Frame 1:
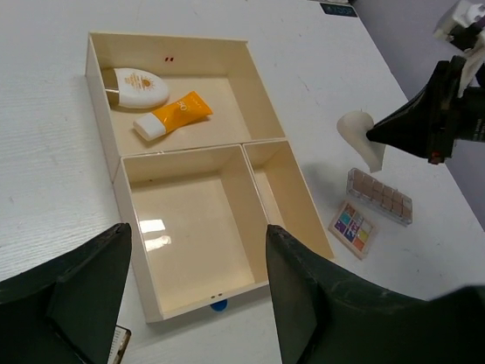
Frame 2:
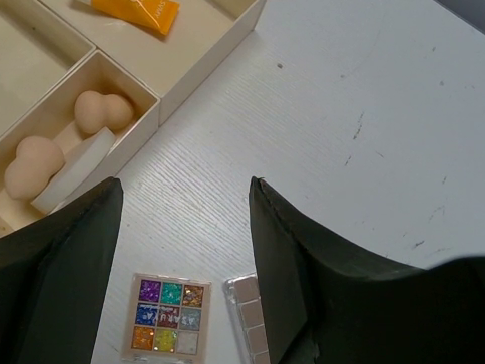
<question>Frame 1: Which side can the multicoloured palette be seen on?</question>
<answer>right</answer>
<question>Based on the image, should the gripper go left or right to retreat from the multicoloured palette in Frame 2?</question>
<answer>right</answer>
